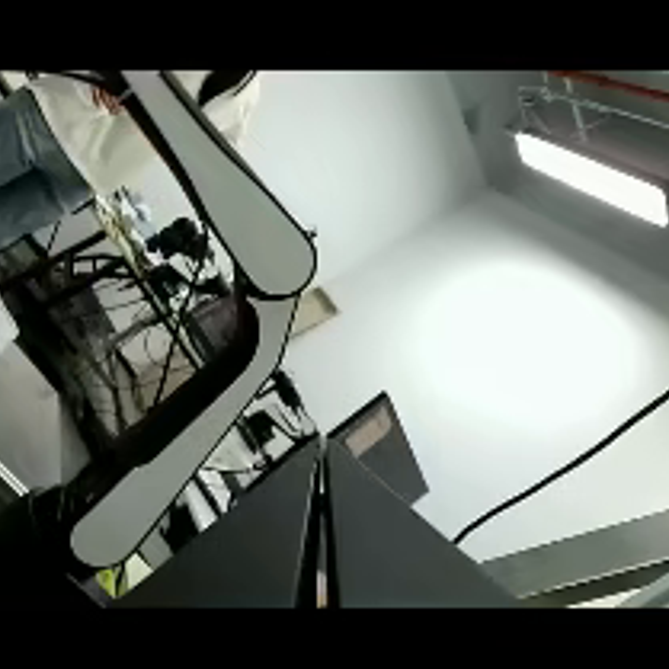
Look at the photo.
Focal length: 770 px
Question: Can you tell how far the surface at column 100, row 369 is from the camera?
Answer: That's 377 centimeters.

Question: Of the surface at column 395, row 484 and the surface at column 206, row 340, which is a longer way from the camera?
Answer: It would be the surface at column 206, row 340.

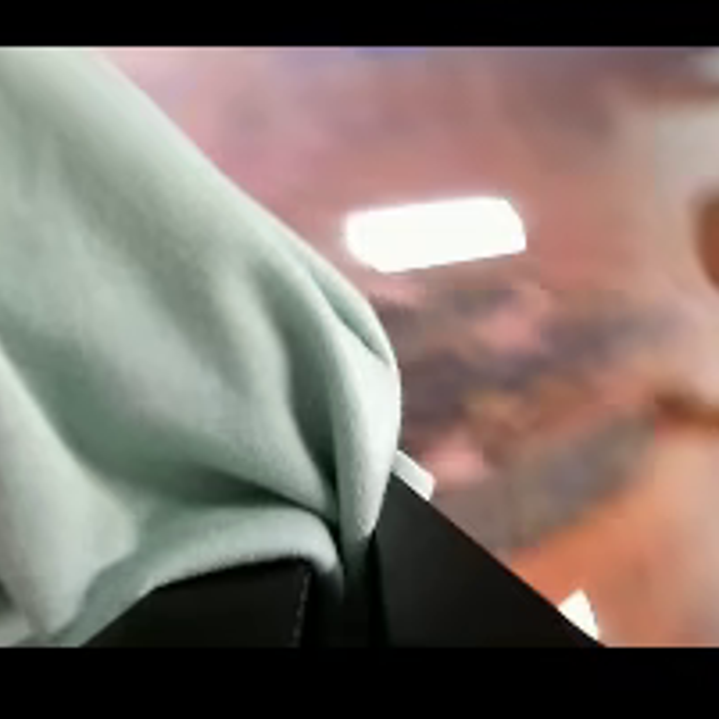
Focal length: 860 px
Question: Can you tell how far the surface at column 499, row 348 is from the camera?
Answer: That's 48 centimeters.

Question: Of the surface at column 445, row 73 and the surface at column 670, row 73, which is a longer way from the camera?
Answer: It would be the surface at column 670, row 73.

